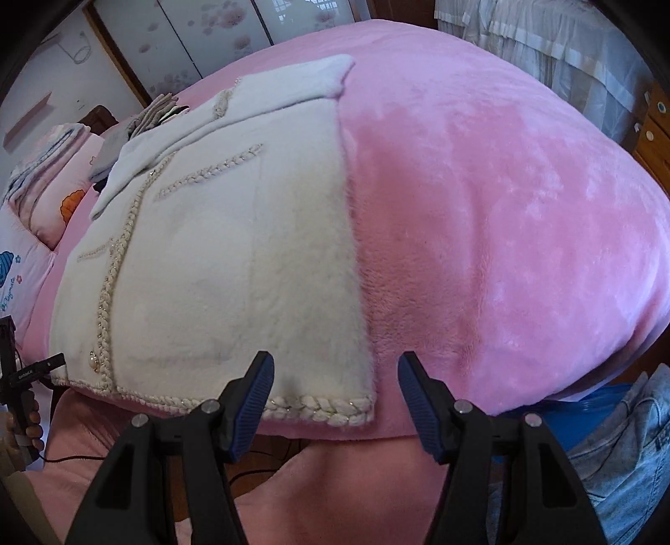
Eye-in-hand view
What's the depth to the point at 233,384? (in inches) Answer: 3.4
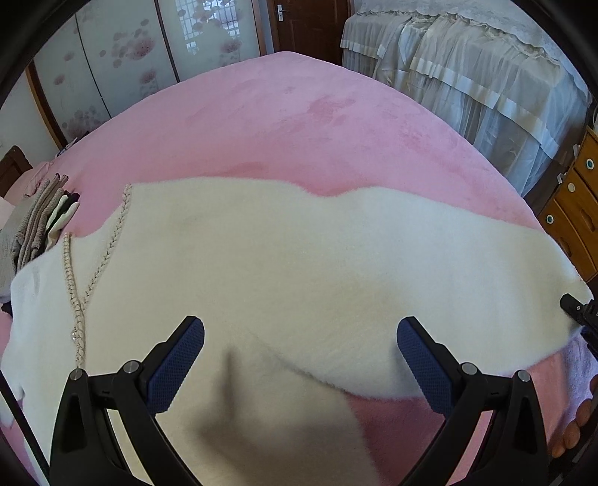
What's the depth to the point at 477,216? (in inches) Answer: 7.8
